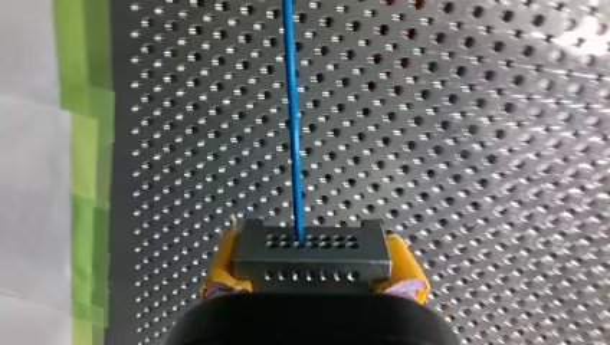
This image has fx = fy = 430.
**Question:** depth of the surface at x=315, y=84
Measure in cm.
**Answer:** 33.3 cm, roughly.

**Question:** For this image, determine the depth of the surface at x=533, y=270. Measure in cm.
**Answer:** It's roughly 35.7 cm from the lens.

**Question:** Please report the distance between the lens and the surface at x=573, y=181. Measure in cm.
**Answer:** Its depth is about 32.5 cm.

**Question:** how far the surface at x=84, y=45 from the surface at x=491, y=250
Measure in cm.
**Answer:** Somewhere around 37.5 cm.

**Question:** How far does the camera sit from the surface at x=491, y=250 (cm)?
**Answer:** That's 35.8 cm.

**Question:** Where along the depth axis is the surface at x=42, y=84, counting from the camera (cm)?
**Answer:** Estimated at 37.8 cm.

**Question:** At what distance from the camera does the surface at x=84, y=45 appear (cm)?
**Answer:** Somewhere near 35.7 cm.

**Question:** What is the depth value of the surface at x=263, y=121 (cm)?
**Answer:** 35.6 cm, roughly.

